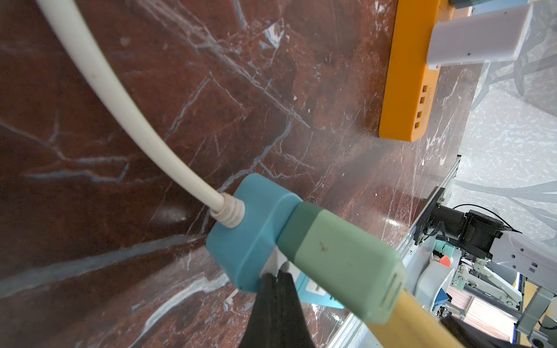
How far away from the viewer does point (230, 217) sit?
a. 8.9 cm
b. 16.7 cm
a
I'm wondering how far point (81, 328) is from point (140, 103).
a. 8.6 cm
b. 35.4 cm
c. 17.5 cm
a
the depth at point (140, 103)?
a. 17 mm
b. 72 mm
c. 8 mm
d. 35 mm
b
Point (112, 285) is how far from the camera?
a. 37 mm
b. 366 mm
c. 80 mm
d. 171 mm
c
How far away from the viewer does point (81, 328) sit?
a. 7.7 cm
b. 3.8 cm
a
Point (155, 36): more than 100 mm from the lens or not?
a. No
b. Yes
a
